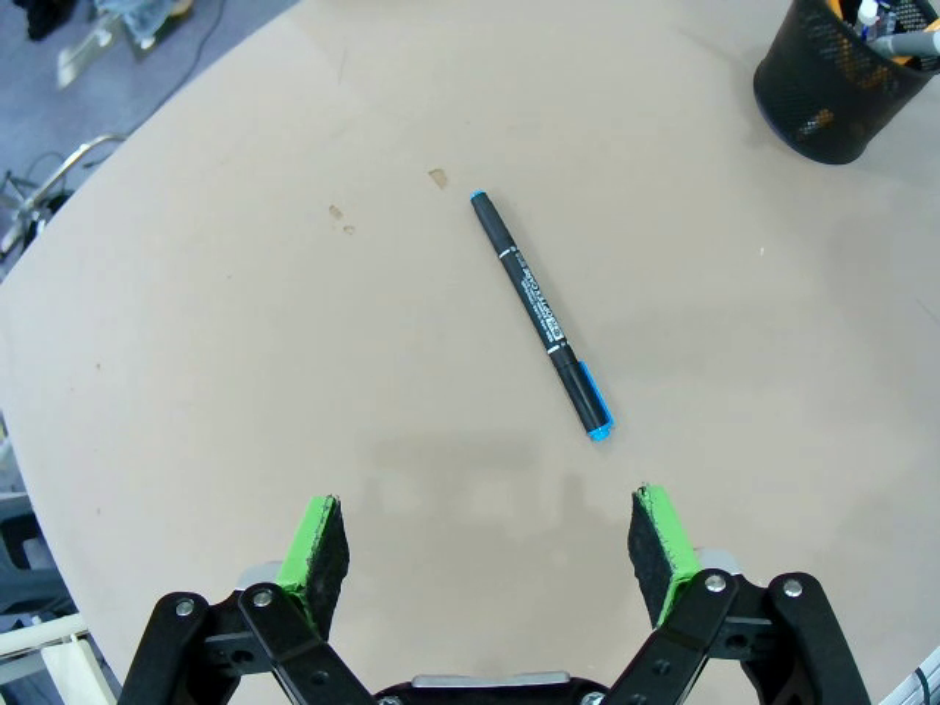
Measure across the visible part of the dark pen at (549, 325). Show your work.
Real size ≈ 13.1 cm
Edge pixels: (481, 191), (605, 436)
Apparent size = √((605 - 481)² + (436 - 191)²) = 275 px
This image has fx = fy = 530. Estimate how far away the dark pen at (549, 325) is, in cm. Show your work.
Depth = focal length × real size / apparent size = 530 × 13.1 / 275 = 25.2 cm
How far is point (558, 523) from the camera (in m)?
0.238
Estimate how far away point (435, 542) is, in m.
0.246
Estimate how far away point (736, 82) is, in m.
0.247
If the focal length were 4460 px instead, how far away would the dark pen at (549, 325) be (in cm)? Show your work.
Depth = focal length × real size / apparent size = 4460 × 13.1 / 275 = 212.5 cm
